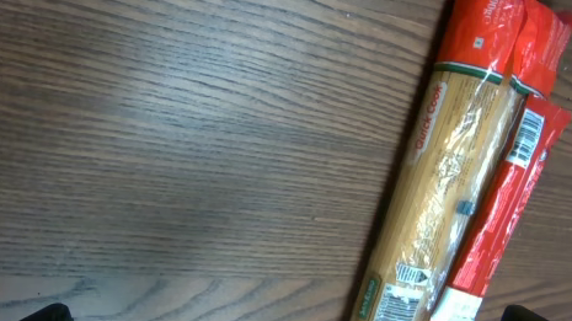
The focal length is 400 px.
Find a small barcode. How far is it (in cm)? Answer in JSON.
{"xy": [530, 127], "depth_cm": 23.5}
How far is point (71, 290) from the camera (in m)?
0.201
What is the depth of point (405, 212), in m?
0.242
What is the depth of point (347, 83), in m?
0.231
